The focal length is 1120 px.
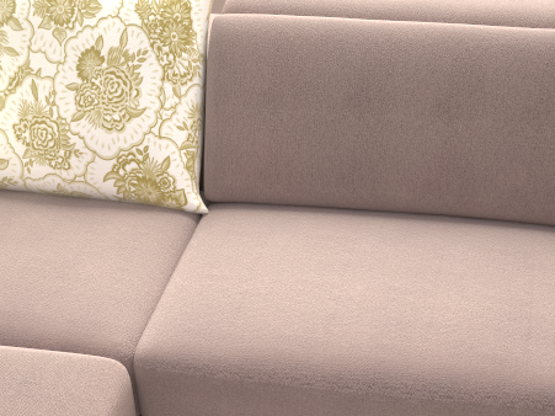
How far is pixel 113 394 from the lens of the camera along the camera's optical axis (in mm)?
1820

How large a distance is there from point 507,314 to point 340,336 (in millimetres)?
294

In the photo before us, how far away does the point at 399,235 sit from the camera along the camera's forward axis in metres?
2.18

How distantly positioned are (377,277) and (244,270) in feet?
0.80

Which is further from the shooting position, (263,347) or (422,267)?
(422,267)

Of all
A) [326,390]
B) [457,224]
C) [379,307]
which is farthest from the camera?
[457,224]

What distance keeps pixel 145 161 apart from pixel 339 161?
1.24 ft

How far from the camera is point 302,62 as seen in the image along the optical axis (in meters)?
2.28

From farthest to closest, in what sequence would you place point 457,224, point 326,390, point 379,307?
point 457,224 > point 379,307 > point 326,390

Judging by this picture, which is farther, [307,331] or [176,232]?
[176,232]

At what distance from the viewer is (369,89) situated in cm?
225

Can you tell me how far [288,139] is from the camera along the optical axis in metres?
2.28

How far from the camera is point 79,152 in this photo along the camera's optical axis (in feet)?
7.54

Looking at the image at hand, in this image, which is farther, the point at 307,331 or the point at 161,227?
the point at 161,227

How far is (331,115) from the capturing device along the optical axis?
2.26 metres

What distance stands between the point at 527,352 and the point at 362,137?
59 cm

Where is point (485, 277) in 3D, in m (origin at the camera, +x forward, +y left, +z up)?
(2.04, -0.37, -0.12)

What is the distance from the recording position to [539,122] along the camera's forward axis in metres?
2.19

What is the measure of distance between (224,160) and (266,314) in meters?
0.45

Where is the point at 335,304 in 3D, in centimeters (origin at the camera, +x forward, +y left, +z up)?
(197, -10, -16)

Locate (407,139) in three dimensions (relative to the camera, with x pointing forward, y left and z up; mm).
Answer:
(2229, -248, 124)

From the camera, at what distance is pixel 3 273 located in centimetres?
209

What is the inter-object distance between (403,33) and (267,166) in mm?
351
